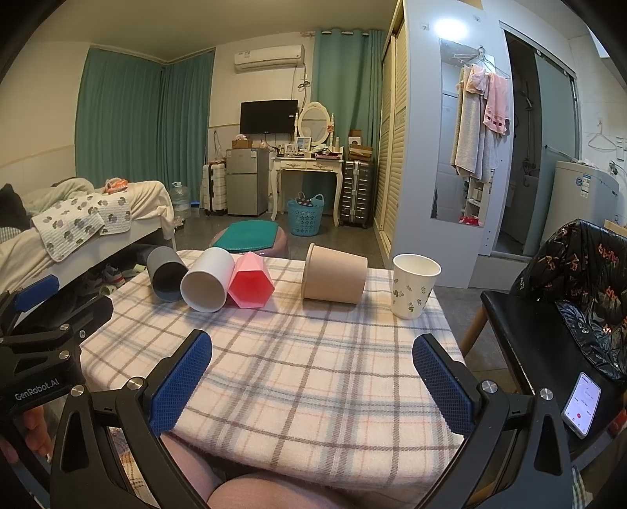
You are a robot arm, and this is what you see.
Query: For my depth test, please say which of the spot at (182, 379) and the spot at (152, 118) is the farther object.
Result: The spot at (152, 118)
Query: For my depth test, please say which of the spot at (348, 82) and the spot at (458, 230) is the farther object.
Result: The spot at (348, 82)
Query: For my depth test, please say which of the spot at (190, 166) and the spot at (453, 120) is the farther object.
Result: The spot at (190, 166)
